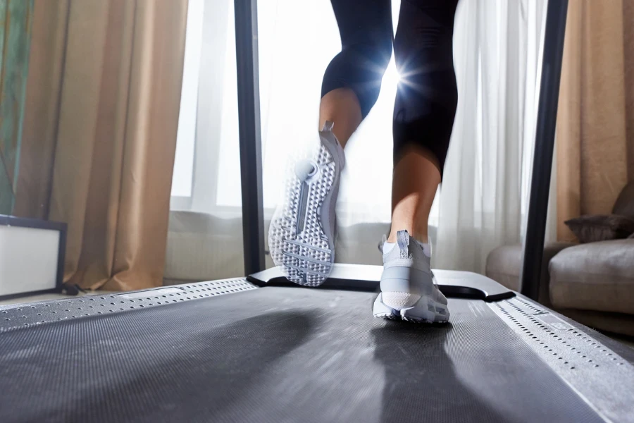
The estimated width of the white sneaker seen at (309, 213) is 9 cm.
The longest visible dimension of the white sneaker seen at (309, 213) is 25 cm.
